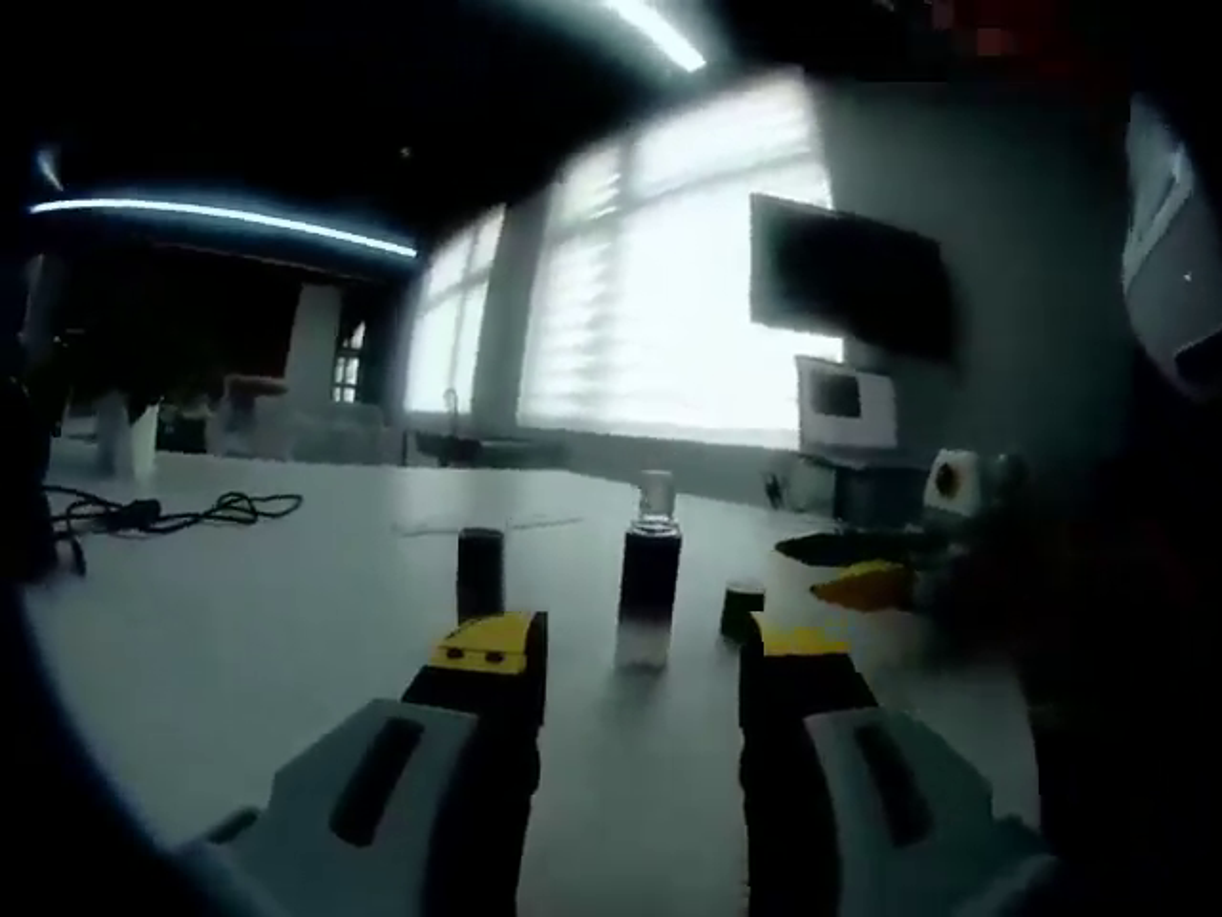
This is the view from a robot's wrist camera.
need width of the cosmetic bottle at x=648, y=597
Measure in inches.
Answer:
That'd be about 1.1 inches.
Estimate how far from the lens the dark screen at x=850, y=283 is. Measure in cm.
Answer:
About 86.6 centimetres.
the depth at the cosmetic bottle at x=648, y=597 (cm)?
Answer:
Depth: 20.7 centimetres.
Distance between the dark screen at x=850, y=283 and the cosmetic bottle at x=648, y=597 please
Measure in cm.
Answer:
Around 100.5 centimetres.
